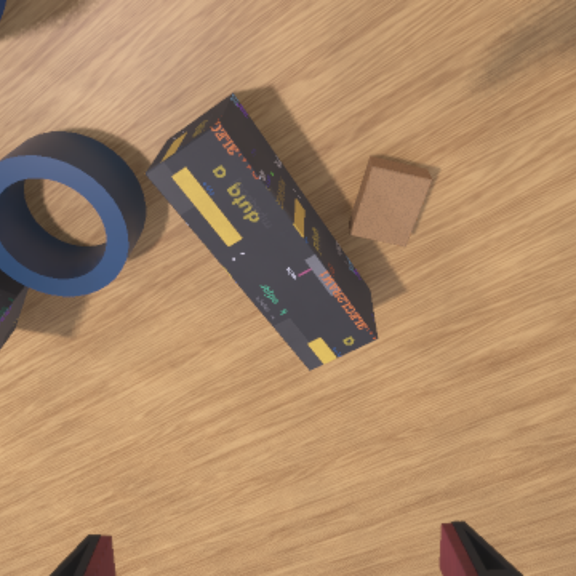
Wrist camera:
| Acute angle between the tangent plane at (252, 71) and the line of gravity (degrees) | 90 |
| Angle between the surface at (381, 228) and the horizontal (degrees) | 0 |
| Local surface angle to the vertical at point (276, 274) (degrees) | 90 |
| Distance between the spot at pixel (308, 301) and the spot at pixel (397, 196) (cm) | 9 |
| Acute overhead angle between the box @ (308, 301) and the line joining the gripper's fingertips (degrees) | 57 |
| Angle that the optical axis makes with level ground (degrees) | 57 |
